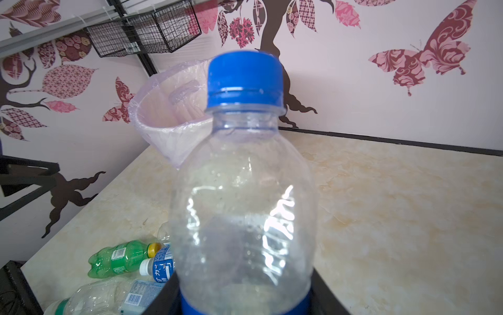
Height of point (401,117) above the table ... 4.7 cm
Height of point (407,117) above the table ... 4.8 cm
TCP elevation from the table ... 31.4 cm
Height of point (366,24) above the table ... 27.0 cm
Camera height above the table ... 41.2 cm
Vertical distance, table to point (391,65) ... 17.5 cm
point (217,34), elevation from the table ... 30.4 cm
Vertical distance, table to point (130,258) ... 4.8 cm
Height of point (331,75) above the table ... 15.9 cm
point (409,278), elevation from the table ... 0.0 cm
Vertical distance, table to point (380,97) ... 9.8 cm
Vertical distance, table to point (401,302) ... 0.0 cm
